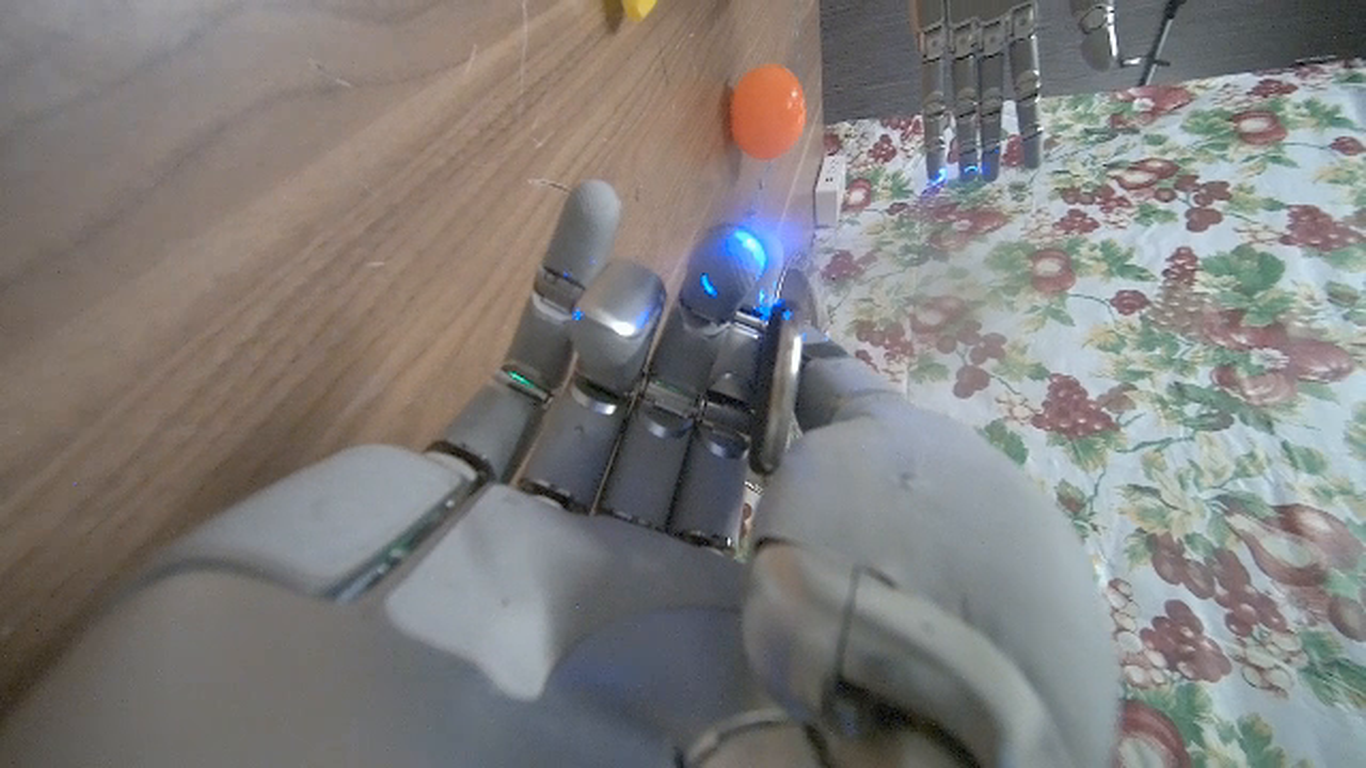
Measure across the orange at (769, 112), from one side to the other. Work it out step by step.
True size ≈ 7.0 cm
Edges: (731, 112), (805, 112)
Size in pixels = 805 - 731 = 74 px
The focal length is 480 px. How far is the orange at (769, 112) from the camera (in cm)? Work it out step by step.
Depth = focal length · true size / size in pixels = 480 · 7.0 / 74 = 45.4 cm
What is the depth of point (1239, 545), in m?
0.460
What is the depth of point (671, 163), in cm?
36.2
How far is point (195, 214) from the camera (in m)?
0.122
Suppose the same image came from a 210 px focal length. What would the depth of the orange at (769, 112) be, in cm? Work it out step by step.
Depth = focal length · true size / size in pixels = 210 · 7.0 / 74 = 19.9 cm
